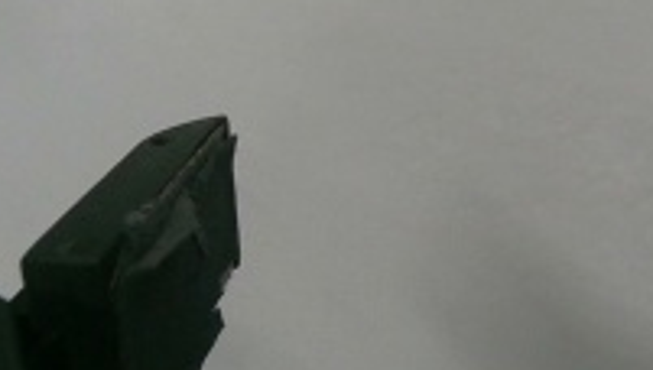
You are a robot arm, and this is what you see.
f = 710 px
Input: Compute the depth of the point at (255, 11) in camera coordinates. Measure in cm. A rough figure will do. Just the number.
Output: 18
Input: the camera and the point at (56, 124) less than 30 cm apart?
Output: Yes.
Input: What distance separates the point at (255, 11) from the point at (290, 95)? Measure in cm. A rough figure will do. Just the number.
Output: 3
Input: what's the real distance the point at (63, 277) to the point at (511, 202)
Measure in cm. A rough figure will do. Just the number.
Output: 10
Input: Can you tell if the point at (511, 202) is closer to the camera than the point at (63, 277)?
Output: No.
